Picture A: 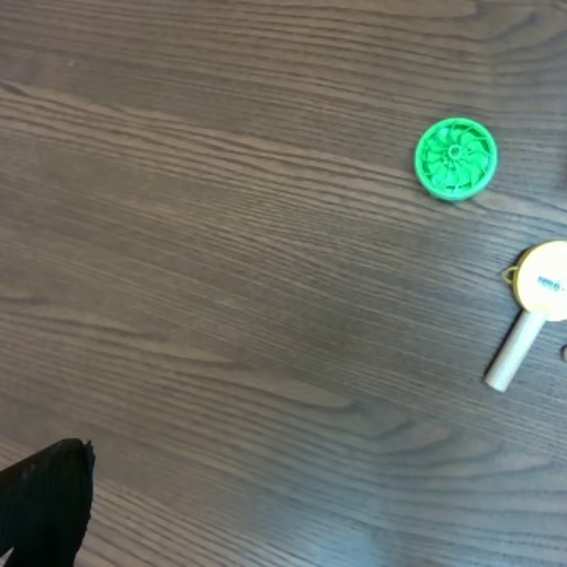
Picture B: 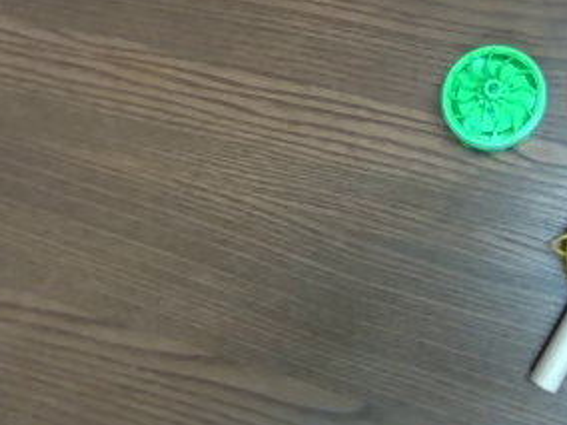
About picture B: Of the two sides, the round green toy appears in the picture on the right.
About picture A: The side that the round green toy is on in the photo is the right.
